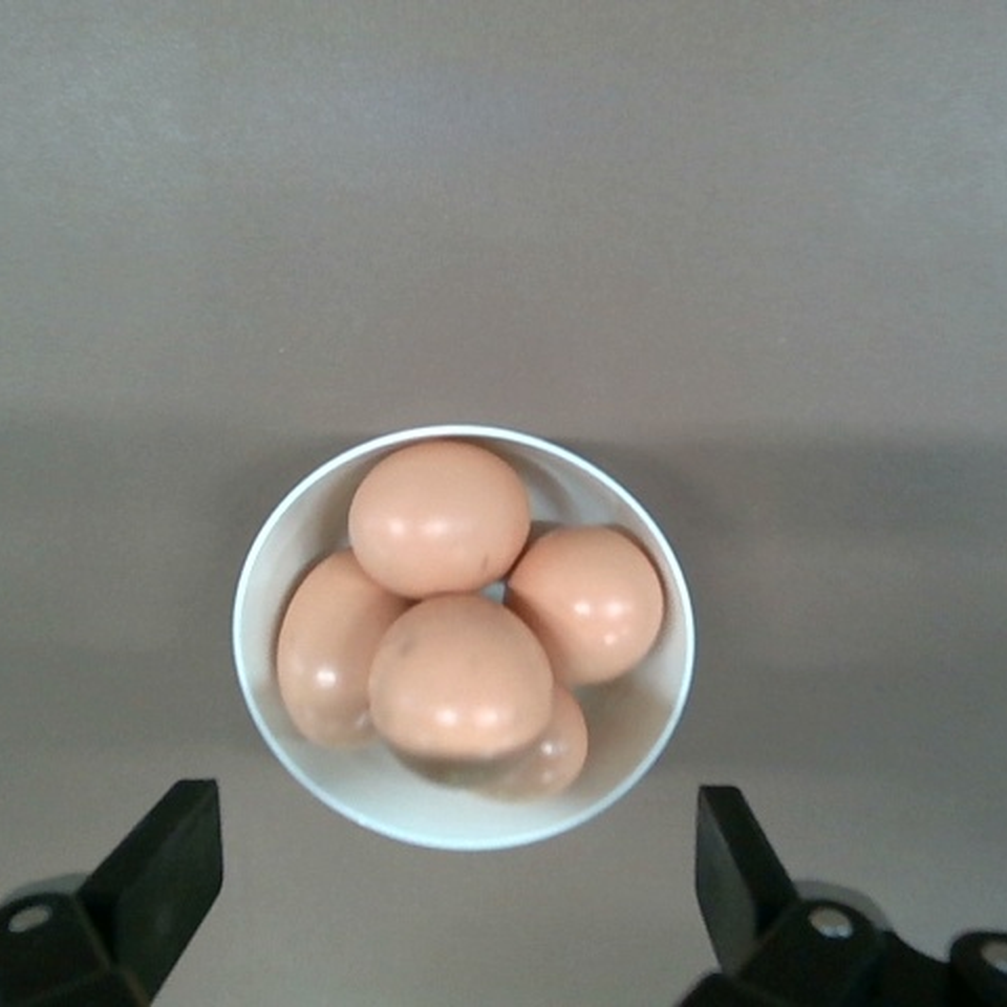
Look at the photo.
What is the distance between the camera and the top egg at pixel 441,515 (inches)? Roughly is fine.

8 inches.

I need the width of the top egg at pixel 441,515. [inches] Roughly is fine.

2 inches.

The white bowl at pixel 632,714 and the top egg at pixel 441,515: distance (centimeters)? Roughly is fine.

8 centimeters.

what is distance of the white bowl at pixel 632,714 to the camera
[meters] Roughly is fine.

0.23 meters.

